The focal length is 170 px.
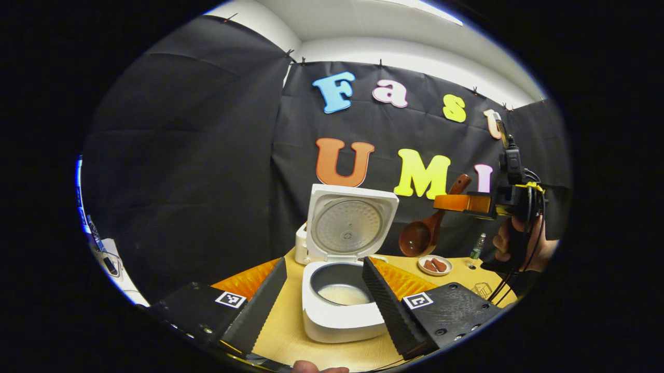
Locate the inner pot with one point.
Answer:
(343,293)

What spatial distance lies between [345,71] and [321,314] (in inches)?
49.49

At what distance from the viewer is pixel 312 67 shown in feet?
2.69

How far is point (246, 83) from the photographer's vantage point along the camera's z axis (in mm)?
582

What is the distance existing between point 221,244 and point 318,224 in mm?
592

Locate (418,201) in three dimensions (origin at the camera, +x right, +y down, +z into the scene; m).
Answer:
(0.479, 0.074, 0.818)

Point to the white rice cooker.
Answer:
(337, 321)

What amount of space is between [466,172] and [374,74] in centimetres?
89.6

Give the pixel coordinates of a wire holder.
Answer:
(482, 290)

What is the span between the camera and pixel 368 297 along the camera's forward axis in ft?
1.28

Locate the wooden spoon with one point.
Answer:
(420, 235)

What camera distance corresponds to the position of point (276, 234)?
0.92 metres

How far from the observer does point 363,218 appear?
1.371ft

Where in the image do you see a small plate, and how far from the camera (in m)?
(434, 265), 0.606 m

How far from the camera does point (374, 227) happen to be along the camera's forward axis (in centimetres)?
43.1

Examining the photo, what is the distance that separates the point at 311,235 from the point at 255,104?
764 mm

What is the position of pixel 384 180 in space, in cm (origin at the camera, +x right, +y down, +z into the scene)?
(28.0, -5.3, 84.4)

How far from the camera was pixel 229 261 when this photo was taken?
67.1cm

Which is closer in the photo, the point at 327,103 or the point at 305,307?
the point at 305,307

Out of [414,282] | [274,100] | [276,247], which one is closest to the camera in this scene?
[414,282]

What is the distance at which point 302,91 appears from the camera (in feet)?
2.76

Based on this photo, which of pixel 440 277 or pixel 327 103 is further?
pixel 327 103

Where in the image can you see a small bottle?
(476, 246)
